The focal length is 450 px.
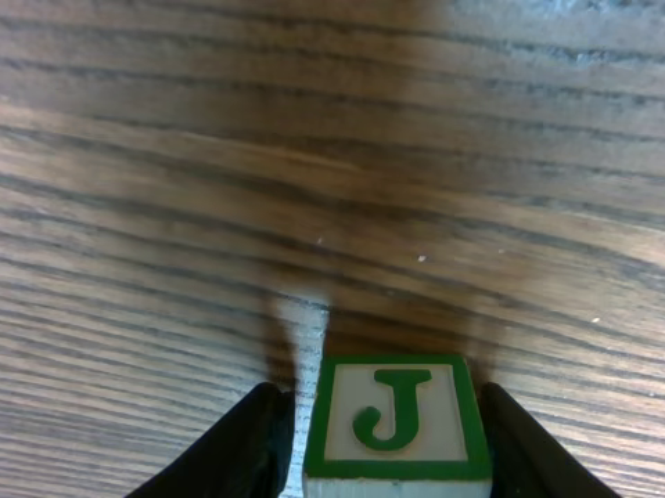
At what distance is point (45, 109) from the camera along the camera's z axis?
0.08 m

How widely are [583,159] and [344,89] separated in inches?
1.64

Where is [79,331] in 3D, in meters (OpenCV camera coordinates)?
(-0.053, 0.017, 0.099)

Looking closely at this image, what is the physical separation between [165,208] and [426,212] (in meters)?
0.05

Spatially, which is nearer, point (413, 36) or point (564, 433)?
point (413, 36)

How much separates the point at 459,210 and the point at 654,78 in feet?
0.12

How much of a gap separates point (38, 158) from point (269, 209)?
4.1cm

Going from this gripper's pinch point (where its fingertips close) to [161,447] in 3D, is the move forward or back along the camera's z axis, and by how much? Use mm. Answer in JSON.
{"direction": "forward", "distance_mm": 18}

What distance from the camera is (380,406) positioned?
80 mm

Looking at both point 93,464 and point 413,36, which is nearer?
point 413,36

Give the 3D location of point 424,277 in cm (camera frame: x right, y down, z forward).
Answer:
(1.8, 0.5, 8.5)

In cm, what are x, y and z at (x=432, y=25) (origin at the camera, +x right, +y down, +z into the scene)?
(1.5, -3.4, 6.6)

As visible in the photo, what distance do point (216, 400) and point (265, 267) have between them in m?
0.04

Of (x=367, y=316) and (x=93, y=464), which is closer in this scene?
(x=367, y=316)

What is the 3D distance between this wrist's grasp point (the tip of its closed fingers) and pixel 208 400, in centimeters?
3.6

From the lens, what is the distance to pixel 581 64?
66mm

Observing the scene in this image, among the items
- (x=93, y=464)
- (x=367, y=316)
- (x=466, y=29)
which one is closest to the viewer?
(x=466, y=29)

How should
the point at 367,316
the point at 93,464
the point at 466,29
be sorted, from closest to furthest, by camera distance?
the point at 466,29
the point at 367,316
the point at 93,464

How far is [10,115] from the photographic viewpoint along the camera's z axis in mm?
80

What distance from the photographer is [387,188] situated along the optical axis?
3.07 inches

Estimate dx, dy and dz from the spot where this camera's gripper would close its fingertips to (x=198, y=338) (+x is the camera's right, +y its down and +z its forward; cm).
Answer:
(-3.4, -1.5, 0.2)

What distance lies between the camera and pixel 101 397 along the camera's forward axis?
107 millimetres

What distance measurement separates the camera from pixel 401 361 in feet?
0.29

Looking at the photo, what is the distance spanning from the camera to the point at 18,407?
0.363ft

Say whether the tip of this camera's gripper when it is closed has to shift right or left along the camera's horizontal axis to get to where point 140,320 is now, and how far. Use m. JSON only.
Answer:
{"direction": "left", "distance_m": 0.046}

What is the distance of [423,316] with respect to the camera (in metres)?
0.09

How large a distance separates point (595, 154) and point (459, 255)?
0.03 m
